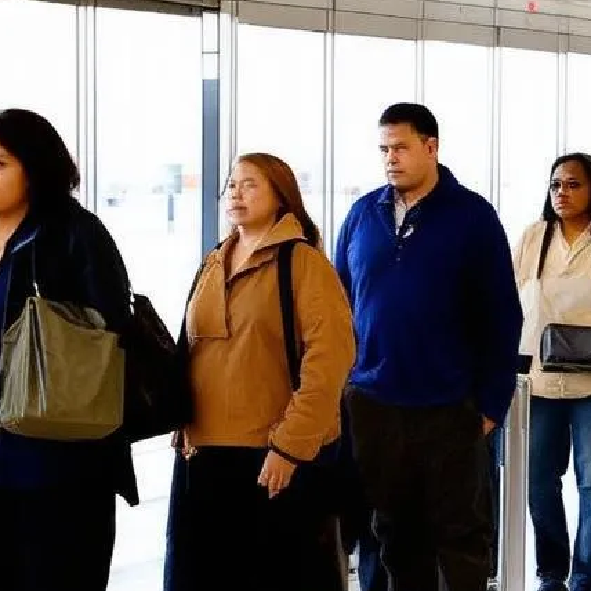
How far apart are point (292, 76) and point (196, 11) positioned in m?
1.38

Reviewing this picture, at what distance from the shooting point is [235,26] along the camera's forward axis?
41.7 feet

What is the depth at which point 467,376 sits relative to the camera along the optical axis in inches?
235

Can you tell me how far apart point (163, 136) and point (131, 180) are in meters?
0.35

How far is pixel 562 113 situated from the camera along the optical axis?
16.6m

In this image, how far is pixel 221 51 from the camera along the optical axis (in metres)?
12.7

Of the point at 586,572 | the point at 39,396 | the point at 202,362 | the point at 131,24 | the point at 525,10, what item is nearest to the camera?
the point at 39,396

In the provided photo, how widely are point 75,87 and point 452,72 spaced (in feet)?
13.9

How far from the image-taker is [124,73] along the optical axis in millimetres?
12443

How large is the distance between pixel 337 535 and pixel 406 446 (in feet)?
1.70

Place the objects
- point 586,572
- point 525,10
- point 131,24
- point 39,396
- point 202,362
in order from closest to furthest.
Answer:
1. point 39,396
2. point 202,362
3. point 586,572
4. point 131,24
5. point 525,10

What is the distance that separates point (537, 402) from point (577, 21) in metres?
9.51

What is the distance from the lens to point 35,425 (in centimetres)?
412

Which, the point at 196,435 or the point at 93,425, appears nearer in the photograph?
the point at 93,425

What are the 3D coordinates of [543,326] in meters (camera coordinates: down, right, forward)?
(0.11, 0.92, 7.35)

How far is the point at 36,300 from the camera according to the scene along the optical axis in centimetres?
417

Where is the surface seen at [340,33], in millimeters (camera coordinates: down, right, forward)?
(-1804, 313, 13794)

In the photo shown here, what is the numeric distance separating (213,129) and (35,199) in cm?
855

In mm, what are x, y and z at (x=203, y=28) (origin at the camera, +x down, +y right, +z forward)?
(-1686, -576, 12681)

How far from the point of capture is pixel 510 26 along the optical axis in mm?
15623

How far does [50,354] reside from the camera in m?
4.09

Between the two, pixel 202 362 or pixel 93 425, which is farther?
pixel 202 362

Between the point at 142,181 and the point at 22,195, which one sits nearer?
the point at 22,195
